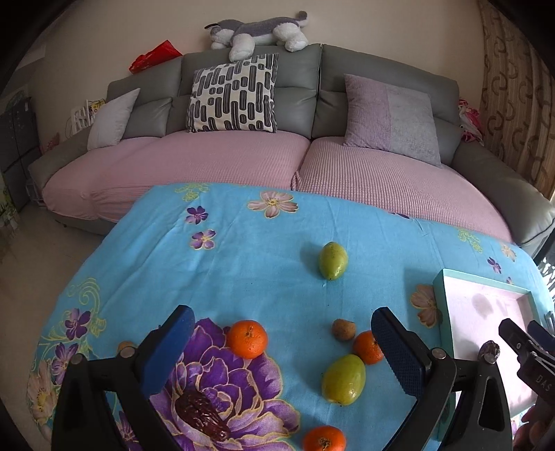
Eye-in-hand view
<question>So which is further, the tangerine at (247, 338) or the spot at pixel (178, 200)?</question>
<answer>The spot at pixel (178, 200).</answer>
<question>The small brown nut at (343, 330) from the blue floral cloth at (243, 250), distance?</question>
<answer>165mm.</answer>
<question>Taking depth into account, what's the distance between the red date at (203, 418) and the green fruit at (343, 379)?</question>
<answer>120mm.</answer>
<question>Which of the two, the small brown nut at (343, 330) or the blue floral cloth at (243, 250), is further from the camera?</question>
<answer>The blue floral cloth.</answer>
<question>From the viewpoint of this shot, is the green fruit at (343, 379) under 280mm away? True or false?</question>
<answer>True.</answer>
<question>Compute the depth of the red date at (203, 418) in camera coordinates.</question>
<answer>119mm.</answer>
